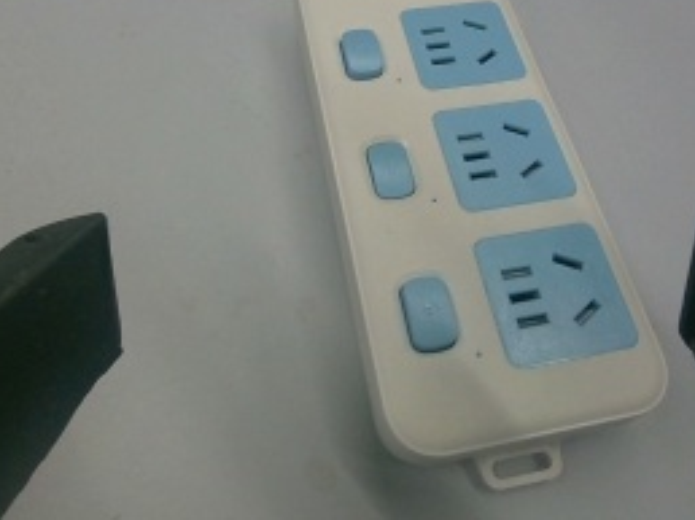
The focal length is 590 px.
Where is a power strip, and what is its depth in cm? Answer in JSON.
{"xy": [513, 351], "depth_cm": 14.0}
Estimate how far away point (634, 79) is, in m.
0.220
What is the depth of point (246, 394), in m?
0.162
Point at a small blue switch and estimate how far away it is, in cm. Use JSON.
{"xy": [389, 163], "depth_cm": 16.5}
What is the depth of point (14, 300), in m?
0.069
